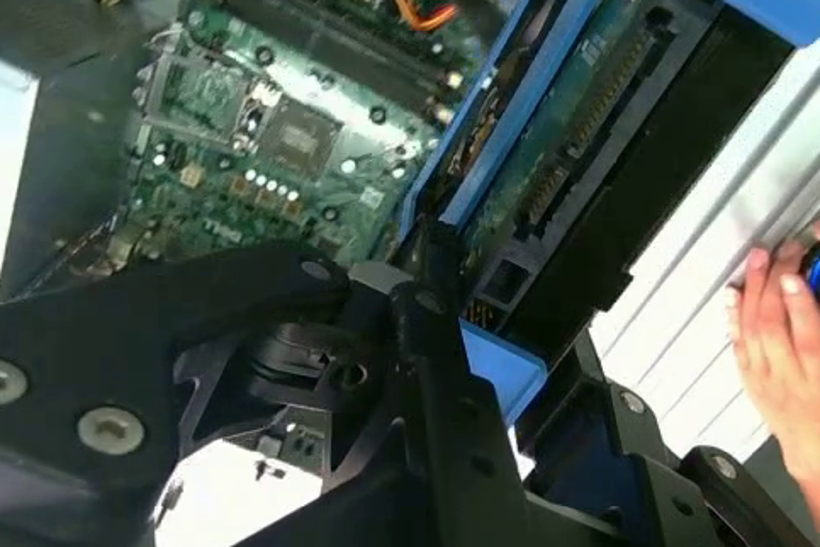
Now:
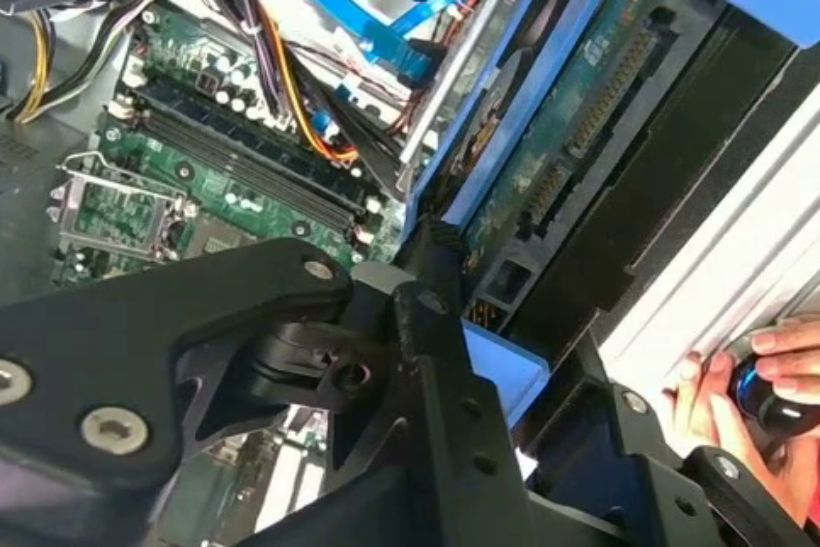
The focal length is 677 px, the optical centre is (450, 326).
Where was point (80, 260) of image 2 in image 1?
[160, 151]
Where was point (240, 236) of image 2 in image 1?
[317, 124]
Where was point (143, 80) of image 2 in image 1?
out of view
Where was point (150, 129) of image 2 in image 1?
[233, 9]
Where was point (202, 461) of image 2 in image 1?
hidden
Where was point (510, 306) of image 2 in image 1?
moved
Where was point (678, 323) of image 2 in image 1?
[744, 213]
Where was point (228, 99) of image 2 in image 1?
out of view
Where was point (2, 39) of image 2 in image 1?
out of view
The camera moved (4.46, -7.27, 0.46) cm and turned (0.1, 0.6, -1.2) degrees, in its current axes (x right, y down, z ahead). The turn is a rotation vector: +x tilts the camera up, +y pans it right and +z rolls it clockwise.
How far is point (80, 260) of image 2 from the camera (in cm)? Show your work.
Same point in image 1: (160, 151)
Lens distortion: small
With the camera's turn undone = (160, 151) rotated by (-0.1, -0.6, 1.2) degrees = (155, 145)
Disparity in y = 145 − 260 = -115 px
Pixels from centre = 145 − 326 = -181 px
Depth = (focal length × move down − pixels from centre × move ahead) / disparity = (677 × (-7.27) − (-181) × 0.46) / (-115) = (-4921.79 − (-83.26)) / (-115) = -4838.53 / (-115) = 42.1 cm
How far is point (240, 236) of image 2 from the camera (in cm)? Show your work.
Same point in image 1: (317, 124)
Lens distortion: small
With the camera's turn undone = (317, 124) rotated by (-0.1, -0.6, 1.2) degrees = (314, 122)
Disparity in y = 122 − 236 = -114 px
Pixels from centre = 122 − 326 = -204 px
Depth = (focal length × move down − pixels from centre × move ahead) / disparity = (677 × (-7.27) − (-204) × 0.46) / (-114) = (-4921.79 − (-93.84)) / (-114) = -4827.95 / (-114) = 42.4 cm
